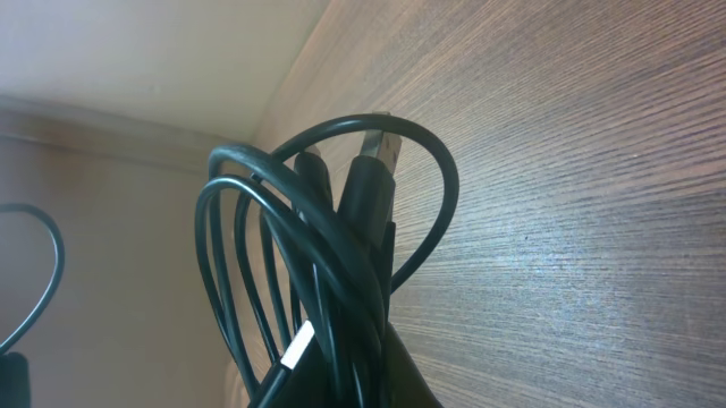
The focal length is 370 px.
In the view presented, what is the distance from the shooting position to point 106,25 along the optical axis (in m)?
0.61

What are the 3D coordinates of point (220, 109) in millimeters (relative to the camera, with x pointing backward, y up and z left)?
(-852, 218, 323)

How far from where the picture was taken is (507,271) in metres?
0.20

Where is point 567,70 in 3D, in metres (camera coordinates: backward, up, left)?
(-0.185, 0.067, -0.106)

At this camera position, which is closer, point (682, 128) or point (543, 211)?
point (682, 128)

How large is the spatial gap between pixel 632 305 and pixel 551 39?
5.45 inches

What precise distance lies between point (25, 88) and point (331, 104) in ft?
2.49

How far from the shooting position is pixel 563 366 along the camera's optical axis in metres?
0.17

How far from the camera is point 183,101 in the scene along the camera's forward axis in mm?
824

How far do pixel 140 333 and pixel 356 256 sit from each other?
0.94 m

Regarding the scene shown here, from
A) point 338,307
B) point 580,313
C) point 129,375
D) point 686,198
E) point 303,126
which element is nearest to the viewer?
point 338,307

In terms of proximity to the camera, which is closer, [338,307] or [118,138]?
[338,307]

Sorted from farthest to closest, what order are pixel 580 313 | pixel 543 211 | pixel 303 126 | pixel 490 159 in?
pixel 303 126
pixel 490 159
pixel 543 211
pixel 580 313

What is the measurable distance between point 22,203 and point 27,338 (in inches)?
11.19

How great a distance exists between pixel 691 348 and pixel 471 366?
0.363 ft

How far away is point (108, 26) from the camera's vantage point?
61.1cm

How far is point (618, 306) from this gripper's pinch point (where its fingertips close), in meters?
0.12

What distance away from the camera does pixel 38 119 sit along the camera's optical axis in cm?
82.8

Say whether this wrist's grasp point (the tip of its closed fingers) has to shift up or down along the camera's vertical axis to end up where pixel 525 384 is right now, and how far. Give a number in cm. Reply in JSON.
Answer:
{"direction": "down", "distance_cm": 5.6}

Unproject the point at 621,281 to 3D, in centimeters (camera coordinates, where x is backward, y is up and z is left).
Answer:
(-15.1, -3.3, -10.8)

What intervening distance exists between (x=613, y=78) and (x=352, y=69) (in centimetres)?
31.3

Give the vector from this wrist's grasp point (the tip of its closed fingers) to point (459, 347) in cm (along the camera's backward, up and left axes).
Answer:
(-13.1, -5.4, -6.2)

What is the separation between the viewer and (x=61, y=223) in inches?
31.82

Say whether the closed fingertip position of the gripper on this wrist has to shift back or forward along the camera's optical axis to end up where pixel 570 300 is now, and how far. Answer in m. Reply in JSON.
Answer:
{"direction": "forward", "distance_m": 0.074}

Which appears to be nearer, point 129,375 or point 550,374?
point 550,374

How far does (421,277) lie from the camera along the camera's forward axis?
0.27 meters

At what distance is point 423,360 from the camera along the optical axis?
0.834 ft
